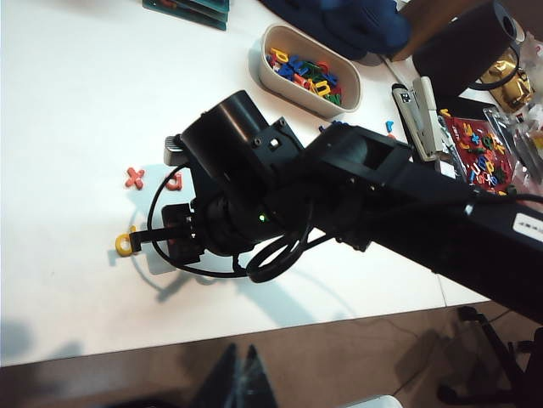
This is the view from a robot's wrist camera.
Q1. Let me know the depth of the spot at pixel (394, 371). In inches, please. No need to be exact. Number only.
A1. 57

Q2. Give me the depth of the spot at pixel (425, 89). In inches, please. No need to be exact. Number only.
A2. 29

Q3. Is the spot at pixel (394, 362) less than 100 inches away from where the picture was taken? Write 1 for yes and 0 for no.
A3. 1

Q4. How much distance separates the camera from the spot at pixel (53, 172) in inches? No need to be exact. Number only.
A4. 17

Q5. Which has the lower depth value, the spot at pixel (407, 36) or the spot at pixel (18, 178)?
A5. spot at pixel (18, 178)

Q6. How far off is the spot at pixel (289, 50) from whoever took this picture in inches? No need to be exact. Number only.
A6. 26

